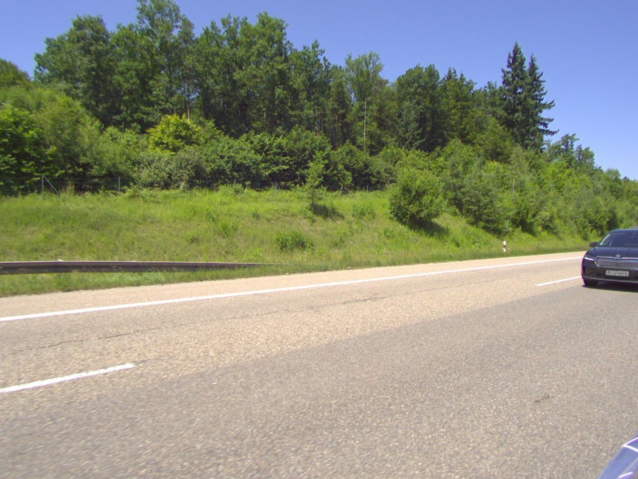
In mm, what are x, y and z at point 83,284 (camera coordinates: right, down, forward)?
(-6014, 1098, 10699)

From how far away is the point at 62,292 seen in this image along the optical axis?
1022 cm

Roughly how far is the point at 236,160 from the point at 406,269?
56.5 ft

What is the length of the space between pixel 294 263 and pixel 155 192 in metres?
12.3

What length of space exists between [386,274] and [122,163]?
18468 millimetres

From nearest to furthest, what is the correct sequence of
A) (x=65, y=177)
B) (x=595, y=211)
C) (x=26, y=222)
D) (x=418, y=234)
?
1. (x=26, y=222)
2. (x=65, y=177)
3. (x=418, y=234)
4. (x=595, y=211)

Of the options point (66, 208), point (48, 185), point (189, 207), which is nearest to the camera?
point (66, 208)

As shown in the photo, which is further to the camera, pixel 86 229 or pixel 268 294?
pixel 86 229

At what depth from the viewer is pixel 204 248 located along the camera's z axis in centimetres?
1772

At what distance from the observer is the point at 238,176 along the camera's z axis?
30420 millimetres

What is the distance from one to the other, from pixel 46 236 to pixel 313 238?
1224cm

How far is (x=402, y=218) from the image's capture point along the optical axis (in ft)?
103

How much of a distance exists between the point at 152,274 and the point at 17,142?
14.9 m

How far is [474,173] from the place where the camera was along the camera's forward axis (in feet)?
124

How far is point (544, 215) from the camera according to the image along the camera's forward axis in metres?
45.9

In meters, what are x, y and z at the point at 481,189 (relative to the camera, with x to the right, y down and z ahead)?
(13.64, -4.06, 37.65)

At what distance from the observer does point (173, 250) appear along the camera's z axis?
16.7 metres

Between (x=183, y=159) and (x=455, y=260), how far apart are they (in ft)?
58.7

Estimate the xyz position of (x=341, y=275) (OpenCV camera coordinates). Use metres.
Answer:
(0.75, 1.16, 14.87)

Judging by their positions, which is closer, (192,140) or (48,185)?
(48,185)

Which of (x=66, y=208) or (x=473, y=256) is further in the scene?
(x=473, y=256)

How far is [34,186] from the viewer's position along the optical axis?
69.9 feet

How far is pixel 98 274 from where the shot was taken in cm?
1147
